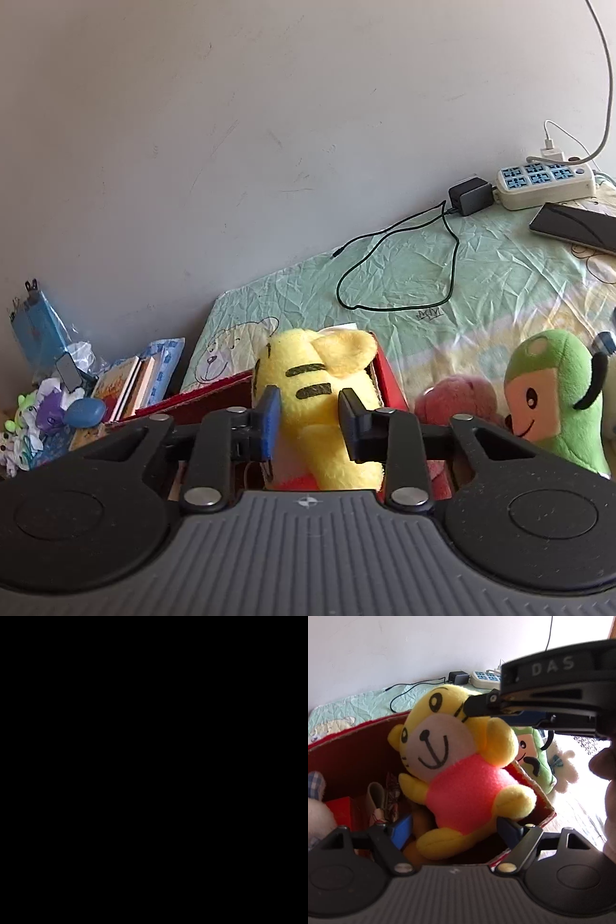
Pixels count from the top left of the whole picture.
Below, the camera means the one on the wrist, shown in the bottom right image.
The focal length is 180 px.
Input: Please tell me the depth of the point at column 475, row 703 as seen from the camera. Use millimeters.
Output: 122 millimeters
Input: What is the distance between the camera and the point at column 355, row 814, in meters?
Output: 0.202 meters
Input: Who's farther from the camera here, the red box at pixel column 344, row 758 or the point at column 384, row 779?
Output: the point at column 384, row 779
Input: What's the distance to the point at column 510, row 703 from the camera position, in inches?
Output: 3.6 inches
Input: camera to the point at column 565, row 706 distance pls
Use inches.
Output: 2.8 inches
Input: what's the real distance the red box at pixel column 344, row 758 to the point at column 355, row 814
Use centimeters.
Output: 7.6 centimeters
